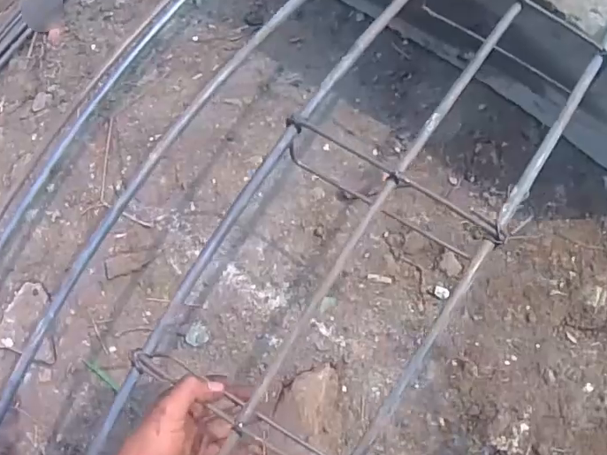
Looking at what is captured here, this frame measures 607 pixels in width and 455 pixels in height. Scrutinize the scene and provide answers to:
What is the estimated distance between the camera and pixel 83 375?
1.939ft

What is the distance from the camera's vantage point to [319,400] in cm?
54.8

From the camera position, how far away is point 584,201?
61.9 cm

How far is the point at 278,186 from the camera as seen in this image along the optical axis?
0.633 m

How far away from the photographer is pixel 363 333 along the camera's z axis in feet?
1.947

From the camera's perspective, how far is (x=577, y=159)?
62.4 centimetres

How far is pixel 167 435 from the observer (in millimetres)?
344

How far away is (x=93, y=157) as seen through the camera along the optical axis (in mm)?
666
